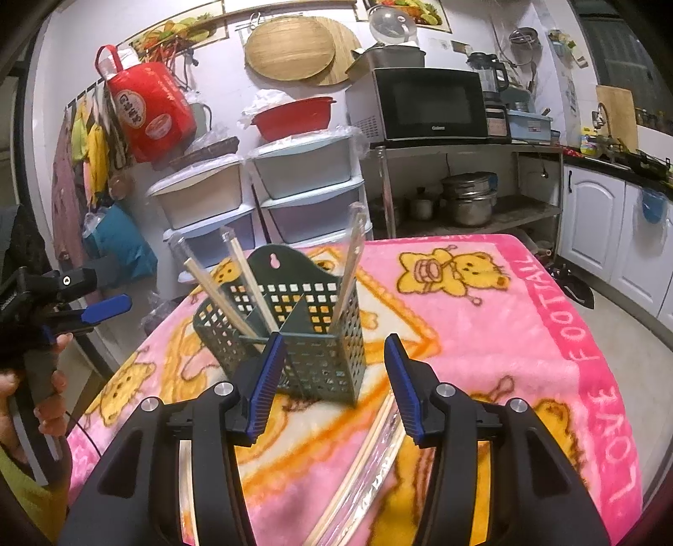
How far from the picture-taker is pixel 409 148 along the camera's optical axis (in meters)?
0.720

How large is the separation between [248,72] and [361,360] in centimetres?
115.0

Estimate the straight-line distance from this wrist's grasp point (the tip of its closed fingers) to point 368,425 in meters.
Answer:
0.154

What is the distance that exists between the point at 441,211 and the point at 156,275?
1.379 metres

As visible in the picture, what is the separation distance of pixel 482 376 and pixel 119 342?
1650 mm

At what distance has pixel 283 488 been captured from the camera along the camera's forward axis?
0.176 metres

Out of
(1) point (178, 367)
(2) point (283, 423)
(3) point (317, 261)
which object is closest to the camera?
(2) point (283, 423)

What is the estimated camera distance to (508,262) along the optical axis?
425 millimetres

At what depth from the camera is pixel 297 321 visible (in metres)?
0.260

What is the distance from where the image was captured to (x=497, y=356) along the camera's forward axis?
0.825 ft

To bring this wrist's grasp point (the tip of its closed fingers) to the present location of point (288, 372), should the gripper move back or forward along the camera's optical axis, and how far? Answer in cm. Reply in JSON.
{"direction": "forward", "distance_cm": 12.6}

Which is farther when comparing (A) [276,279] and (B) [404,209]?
(B) [404,209]

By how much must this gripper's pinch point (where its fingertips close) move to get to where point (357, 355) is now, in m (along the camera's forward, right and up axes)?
(0.131, 0.024, -0.046)

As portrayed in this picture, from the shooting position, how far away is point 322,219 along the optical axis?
83.2 centimetres

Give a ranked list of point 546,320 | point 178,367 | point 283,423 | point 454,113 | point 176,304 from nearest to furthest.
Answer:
point 283,423 < point 546,320 < point 178,367 < point 454,113 < point 176,304

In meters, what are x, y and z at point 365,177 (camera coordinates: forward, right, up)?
(1.102, 0.141, 0.450)

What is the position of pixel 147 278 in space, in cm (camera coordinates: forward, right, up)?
(100.6, -89.3, -0.8)

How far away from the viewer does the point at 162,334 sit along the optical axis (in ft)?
1.456

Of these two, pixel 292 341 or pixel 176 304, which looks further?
pixel 176 304

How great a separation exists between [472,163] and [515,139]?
0.346 metres

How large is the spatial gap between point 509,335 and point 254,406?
33.1 centimetres

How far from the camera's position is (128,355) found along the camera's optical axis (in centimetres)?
110.6

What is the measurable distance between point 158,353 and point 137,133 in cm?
79.6

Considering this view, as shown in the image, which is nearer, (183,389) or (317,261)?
(183,389)

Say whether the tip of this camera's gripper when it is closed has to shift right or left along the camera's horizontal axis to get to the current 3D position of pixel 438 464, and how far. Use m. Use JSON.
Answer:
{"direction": "right", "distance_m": 0.025}

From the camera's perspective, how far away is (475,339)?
291mm

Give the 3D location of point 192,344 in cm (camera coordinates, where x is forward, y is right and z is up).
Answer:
(40.2, -25.4, -12.1)
